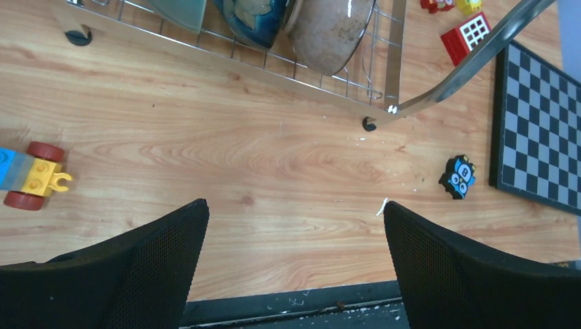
<question>In the camera's view, would moving the gripper a little to the left bring it sideways nearer to the toy car?</question>
<answer>yes</answer>
<question>Which half of the photo should I crop off to remove the toy car, left or right?</question>
<answer>left</answer>
